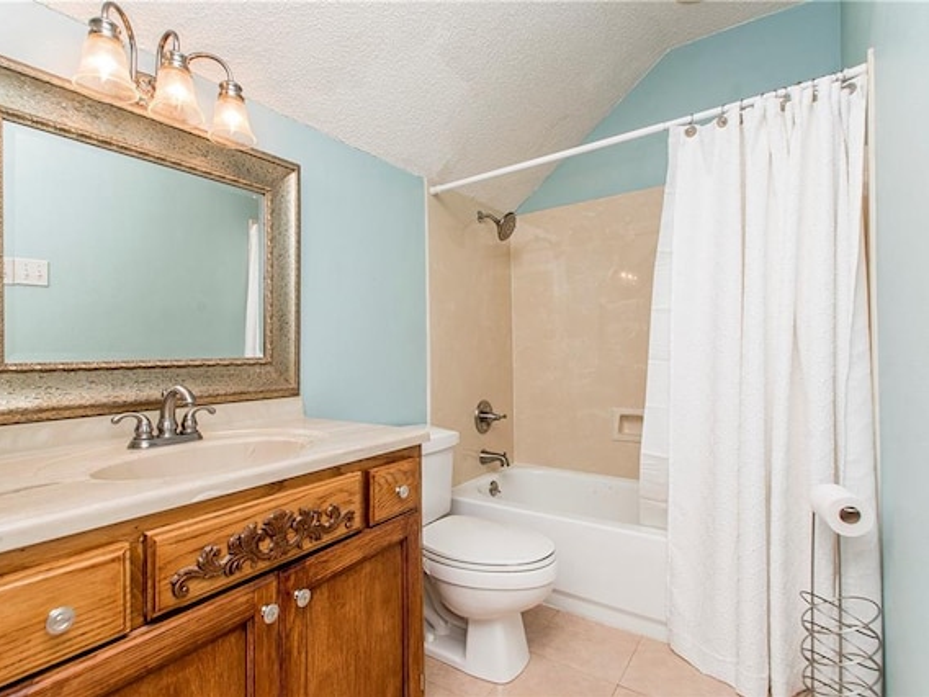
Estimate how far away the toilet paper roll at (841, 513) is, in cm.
125.6
